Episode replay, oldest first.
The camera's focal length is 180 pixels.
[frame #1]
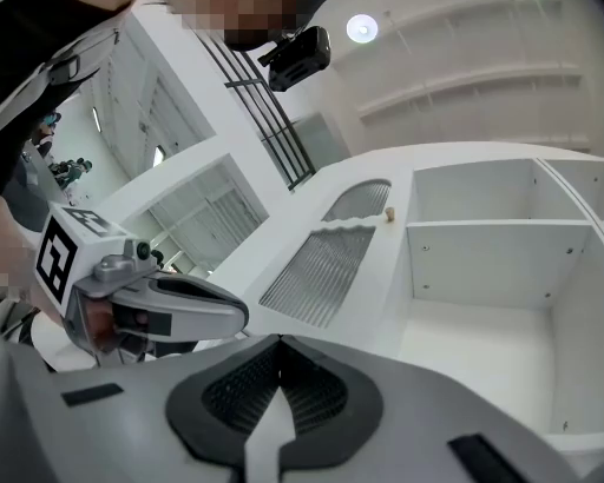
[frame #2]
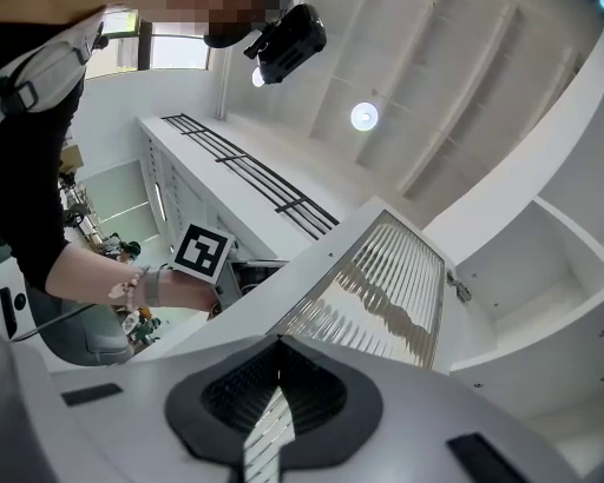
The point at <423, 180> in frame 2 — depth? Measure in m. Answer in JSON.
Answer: {"estimate_m": 3.589}
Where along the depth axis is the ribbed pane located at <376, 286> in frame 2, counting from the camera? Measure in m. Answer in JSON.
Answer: {"estimate_m": 0.266}
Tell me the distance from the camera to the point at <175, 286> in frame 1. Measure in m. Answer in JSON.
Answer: {"estimate_m": 0.145}
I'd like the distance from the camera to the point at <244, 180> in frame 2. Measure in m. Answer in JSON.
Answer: {"estimate_m": 2.631}
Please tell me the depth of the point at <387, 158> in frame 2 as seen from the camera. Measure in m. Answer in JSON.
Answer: {"estimate_m": 3.803}
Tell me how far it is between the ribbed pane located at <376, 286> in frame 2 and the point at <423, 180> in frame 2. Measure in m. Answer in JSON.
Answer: {"estimate_m": 4.468}
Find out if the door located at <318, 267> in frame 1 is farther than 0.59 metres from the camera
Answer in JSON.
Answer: {"estimate": false}
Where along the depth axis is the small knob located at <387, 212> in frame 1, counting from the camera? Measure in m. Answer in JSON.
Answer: {"estimate_m": 0.359}
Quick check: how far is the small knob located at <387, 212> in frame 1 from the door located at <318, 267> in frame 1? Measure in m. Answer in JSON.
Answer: {"estimate_m": 0.187}
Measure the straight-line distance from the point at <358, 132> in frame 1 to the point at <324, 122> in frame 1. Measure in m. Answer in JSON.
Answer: {"estimate_m": 0.960}
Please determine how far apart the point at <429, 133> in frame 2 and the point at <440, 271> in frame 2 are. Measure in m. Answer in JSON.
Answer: {"estimate_m": 4.220}
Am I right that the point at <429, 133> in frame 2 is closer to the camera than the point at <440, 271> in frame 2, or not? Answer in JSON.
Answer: {"estimate": false}
